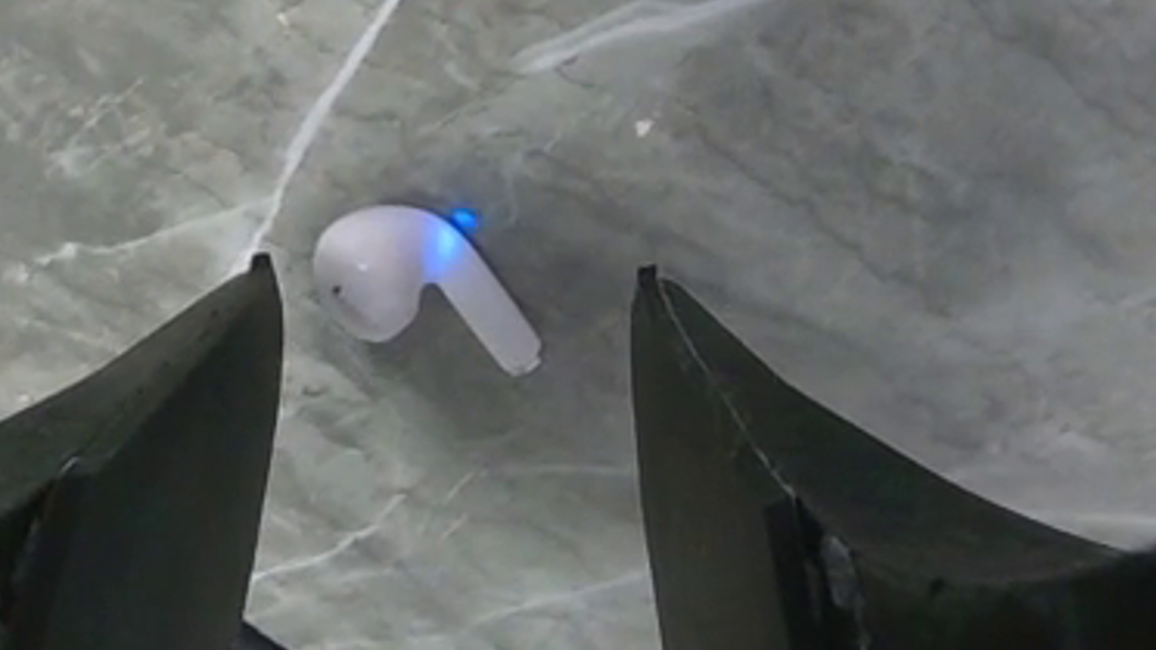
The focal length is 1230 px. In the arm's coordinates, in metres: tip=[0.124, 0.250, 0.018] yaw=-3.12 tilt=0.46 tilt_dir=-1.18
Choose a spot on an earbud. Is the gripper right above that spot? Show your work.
Earbud: at (383, 253)
Going straight down, the gripper lands at: (457, 279)
Offset right in the picture ~ -0.009 m
Offset up in the picture ~ 0.002 m
Picture right, in the arm's axes = (cos(yaw), sin(yaw)) = (cos(-3.12), sin(-3.12)) = (-1.000, -0.022)
Picture up, in the arm's axes = (-sin(yaw), cos(yaw)) = (0.022, -1.000)
Move = offset right * picture right + offset up * picture up = -0.009 * (-1.000, -0.022) + 0.002 * (0.022, -1.000) = (0.009, -0.002) m
Target = tip + move = (0.124, 0.250) + (0.009, -0.002) = (0.133, 0.248) m
Length of the move = sqrt(0.009**2 + (-0.002)**2) = 0.009 m
Lined up (within 0.02 m)? 0.009 < 0.02, so yes
